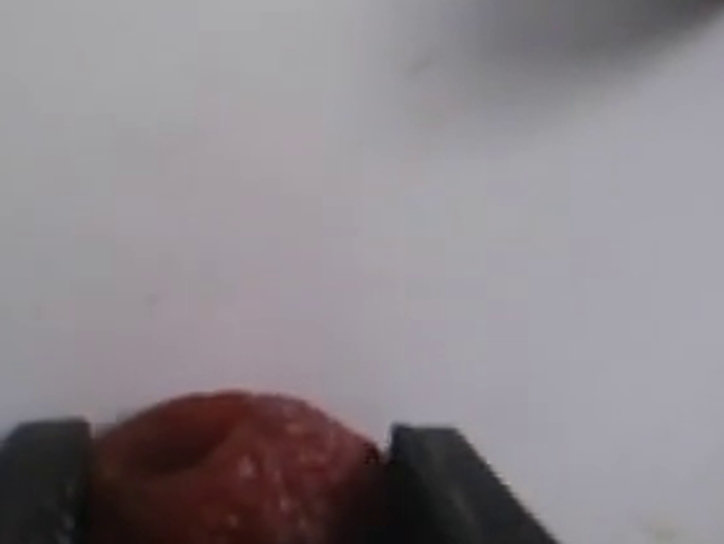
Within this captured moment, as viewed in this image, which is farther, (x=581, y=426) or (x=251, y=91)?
(x=581, y=426)

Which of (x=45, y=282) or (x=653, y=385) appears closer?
(x=45, y=282)

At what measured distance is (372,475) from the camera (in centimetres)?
11.3

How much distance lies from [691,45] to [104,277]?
0.208 ft

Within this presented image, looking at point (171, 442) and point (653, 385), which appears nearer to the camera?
point (171, 442)

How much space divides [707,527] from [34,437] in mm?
78

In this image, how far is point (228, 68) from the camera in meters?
0.117

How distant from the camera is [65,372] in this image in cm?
12.1

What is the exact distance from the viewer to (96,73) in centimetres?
11.3

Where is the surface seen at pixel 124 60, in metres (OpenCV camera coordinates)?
(-0.022, -0.019, 0.114)

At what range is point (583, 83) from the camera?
12.9 centimetres

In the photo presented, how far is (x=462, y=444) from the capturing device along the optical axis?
0.115m

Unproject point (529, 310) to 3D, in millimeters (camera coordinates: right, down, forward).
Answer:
(17, 4, 135)

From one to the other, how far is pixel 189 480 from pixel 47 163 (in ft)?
0.104

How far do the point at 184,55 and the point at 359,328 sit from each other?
0.033 metres

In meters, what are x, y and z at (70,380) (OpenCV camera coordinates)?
(-0.028, 0.010, 0.121)

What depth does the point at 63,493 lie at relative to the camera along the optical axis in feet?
0.332

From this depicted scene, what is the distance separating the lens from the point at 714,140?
13.6cm

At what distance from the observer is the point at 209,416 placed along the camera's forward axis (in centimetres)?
11.4

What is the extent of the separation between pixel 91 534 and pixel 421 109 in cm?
5.0

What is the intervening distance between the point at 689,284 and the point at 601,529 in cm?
2.9
